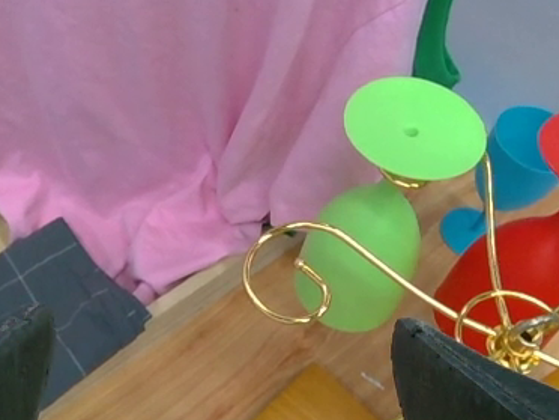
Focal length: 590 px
Q: If you measured from the camera, how much farther would the spot at (53, 142) be than the spot at (197, 44), in inches? Digits only.
A: 4.8
Q: If you measured from the camera, how much farther would the spot at (472, 94) be than the spot at (299, 336), in inches? Digits only.
A: 10.9
Q: If you measured from the camera, how much farther would the spot at (525, 188) be than the spot at (477, 285), in inches? Digits only.
A: 7.9
Q: please estimate depth for the spot at (319, 252)
In inches, please. Digits only.
A: 15.7
Q: Work out how far the spot at (319, 252) is from the spot at (299, 336). In inches, please. Digits only.
A: 9.4
Q: how far is it the spot at (53, 142) to the spot at (472, 94)
In inches, please. Digits only.
A: 23.7
